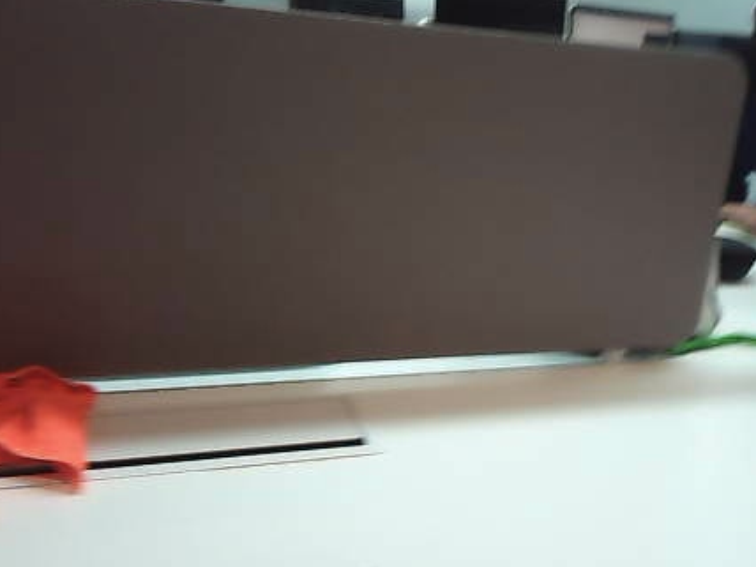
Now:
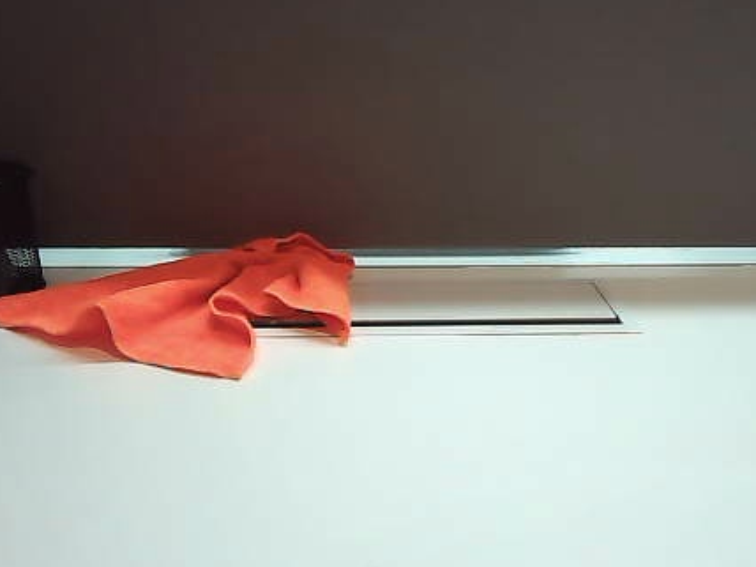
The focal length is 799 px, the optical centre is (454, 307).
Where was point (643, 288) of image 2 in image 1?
[392, 402]
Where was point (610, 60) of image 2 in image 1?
[349, 195]
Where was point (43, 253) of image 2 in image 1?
out of view
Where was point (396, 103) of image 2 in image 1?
[138, 235]
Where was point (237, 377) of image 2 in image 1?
out of view
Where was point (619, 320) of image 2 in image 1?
[361, 441]
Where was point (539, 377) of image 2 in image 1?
[277, 513]
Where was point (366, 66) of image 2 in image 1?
[104, 200]
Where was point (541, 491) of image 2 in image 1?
out of view
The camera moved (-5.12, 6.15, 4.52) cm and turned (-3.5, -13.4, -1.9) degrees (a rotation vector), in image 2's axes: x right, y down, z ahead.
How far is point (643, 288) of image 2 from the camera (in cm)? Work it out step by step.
Match in image 1: (392, 402)
Lens distortion: small
Corrected for the turn = (392, 402) rotated by (3.5, 13.4, 1.9) degrees = (578, 354)
Shift in y = 354 - 288 = 66 px
Pixels from centre = 354 - 307 = 47 px
Depth = (focal length * move down - pixels from centre * move ahead) / shift = (799 * 6.15 - 47 * 4.52) / 66 = (4913.85 - 212.44) / 66 = 4701.41 / 66 = 71.2 cm
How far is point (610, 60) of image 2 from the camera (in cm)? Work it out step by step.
Match in image 1: (349, 195)
Lens distortion: small
Corrected for the turn = (349, 195) rotated by (3.5, 13.4, 1.9) degrees = (541, 145)
Shift in y = 145 - 60 = 85 px
Pixels from centre = 145 - 307 = -162 px
Depth = (focal length * move down - pixels from centre * move ahead) / shift = (799 * 6.15 - (-162) * 4.52) / 85 = (4913.85 - (-732.24)) / 85 = 5646.09 / 85 = 66.4 cm
